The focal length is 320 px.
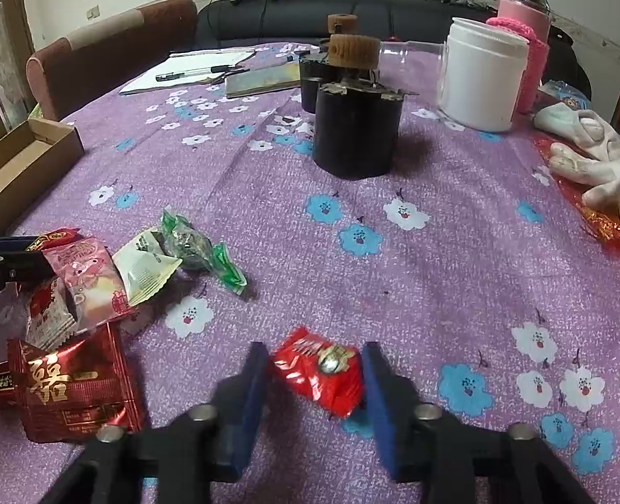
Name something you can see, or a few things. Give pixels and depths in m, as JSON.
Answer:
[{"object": "pink bottle", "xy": [525, 32], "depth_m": 0.230}, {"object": "small red candy", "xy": [318, 375], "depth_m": 0.107}, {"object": "white jar", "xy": [481, 74], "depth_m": 0.228}]

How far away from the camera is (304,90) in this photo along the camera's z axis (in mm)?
282

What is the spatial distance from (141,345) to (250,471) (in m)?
0.078

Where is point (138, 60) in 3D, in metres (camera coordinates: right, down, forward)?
(-0.827, -0.936, 1.173)

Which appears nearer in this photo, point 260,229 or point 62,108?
point 260,229

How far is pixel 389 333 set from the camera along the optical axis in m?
0.135

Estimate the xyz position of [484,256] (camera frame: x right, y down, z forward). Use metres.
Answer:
(0.097, 0.002, 0.160)

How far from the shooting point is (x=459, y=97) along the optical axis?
261mm

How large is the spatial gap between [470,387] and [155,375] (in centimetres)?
13.8

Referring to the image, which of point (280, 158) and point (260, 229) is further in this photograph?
point (280, 158)

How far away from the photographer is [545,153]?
23.9 cm

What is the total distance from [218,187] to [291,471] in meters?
0.174

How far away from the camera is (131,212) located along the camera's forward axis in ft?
0.651

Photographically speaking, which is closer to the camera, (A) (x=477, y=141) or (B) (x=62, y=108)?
(A) (x=477, y=141)

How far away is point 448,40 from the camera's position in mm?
242

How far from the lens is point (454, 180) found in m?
0.203

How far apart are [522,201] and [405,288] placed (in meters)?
0.122

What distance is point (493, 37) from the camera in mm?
200
